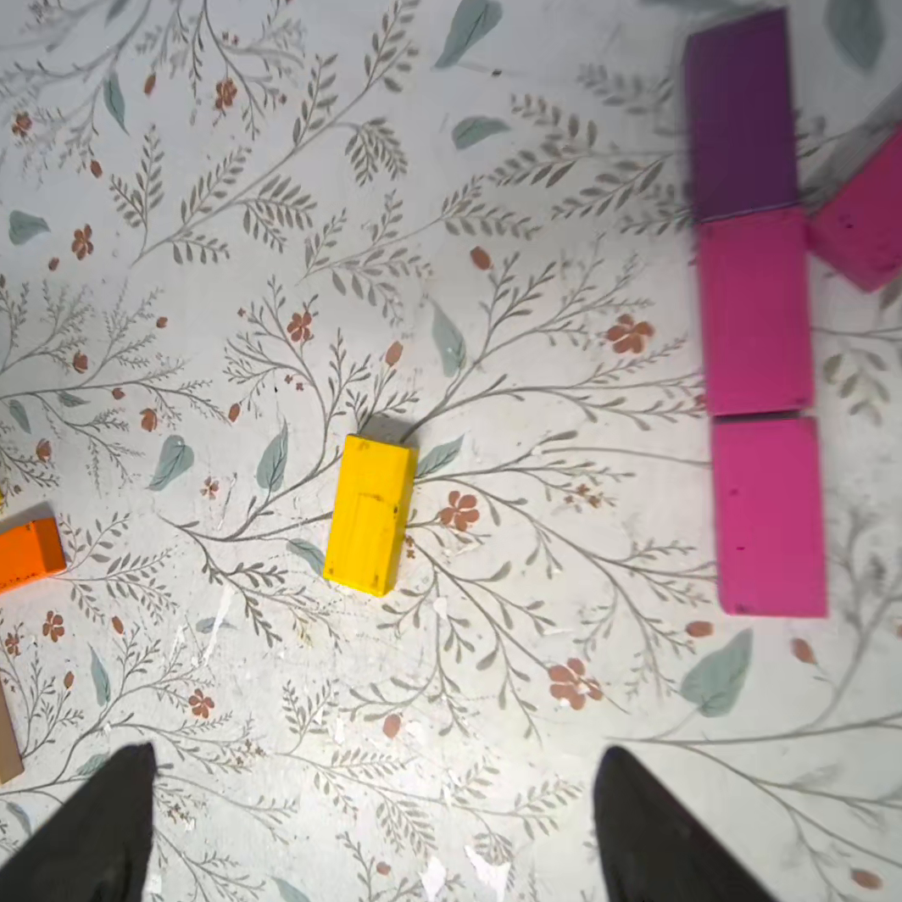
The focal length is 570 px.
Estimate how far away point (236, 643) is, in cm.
28.1
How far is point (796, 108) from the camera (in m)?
0.193
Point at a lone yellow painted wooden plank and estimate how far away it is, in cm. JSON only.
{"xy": [371, 515], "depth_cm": 23.8}
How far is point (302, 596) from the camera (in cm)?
26.7
